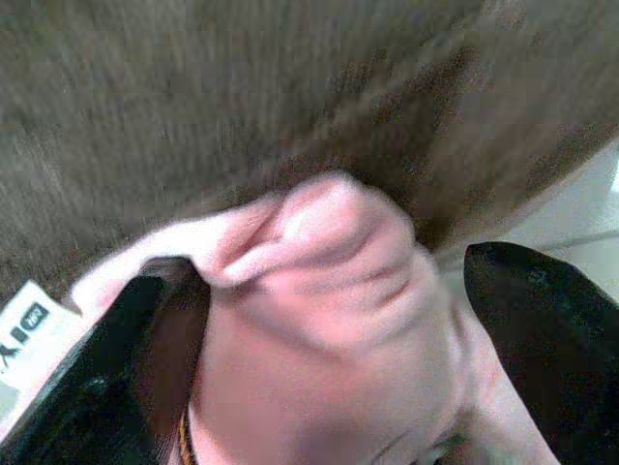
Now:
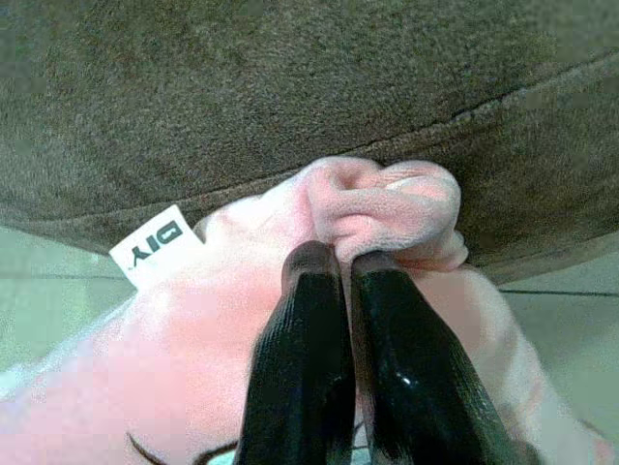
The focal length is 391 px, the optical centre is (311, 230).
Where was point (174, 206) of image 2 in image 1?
[31, 284]
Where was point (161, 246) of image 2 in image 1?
[29, 335]
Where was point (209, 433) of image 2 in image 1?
out of view
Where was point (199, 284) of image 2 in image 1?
hidden
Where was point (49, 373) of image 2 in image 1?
out of view
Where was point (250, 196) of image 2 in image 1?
[121, 251]
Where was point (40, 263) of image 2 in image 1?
out of view
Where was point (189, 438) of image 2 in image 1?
out of view
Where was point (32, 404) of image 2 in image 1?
out of view
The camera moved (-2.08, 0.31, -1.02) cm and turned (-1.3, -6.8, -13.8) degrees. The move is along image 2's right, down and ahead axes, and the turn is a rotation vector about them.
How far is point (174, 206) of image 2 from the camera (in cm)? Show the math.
Same point in image 1: (31, 284)
Lens distortion: small
Without the rotation = (31, 284) rotated by (1.3, 6.8, 13.8) degrees = (93, 214)
Parallax in x = 93 - 174 = -81 px
Pixels from centre = 93 - 311 = -218 px
Depth = (focal length · move right - pixels from centre · move ahead) / parallax = (391 · (-2.08) - (-218) · (-1.02)) / (-81) = (-813.28 - 222.36) / (-81) = -1035.64 / (-81) = 12.8 cm
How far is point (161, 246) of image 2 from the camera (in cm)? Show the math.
Same point in image 1: (29, 335)
Lens distortion: small
Without the rotation = (29, 335) rotated by (1.3, 6.8, 13.8) degrees = (81, 259)
Parallax in x = 81 - 161 = -80 px
Pixels from centre = 81 - 311 = -230 px
Depth = (focal length · move right - pixels from centre · move ahead) / parallax = (391 · (-2.08) - (-230) · (-1.02)) / (-80) = (-813.28 - 234.6) / (-80) = -1047.88 / (-80) = 13.1 cm
